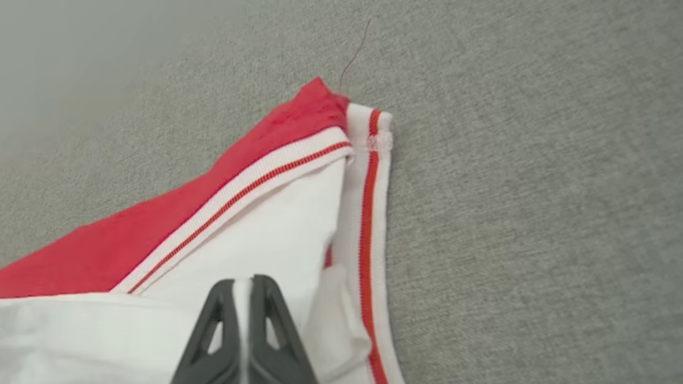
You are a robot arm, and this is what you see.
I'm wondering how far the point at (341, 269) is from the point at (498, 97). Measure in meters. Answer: 0.082 meters or so.
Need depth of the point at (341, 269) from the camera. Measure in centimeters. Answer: The point at (341, 269) sits about 14.2 centimeters away.
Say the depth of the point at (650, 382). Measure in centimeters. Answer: It's roughly 11.2 centimeters from the lens.
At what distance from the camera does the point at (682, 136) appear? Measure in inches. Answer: I'd say 5.7 inches.
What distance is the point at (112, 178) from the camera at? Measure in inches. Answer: The point at (112, 178) sits about 9.7 inches away.
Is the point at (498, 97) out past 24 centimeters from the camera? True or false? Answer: false
